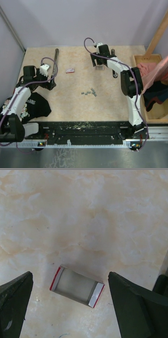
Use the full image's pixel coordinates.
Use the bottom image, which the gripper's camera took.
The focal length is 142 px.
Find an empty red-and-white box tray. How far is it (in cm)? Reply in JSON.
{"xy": [76, 286], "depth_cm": 20.4}
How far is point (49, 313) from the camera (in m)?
0.206
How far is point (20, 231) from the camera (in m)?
0.200
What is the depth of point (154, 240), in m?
0.202
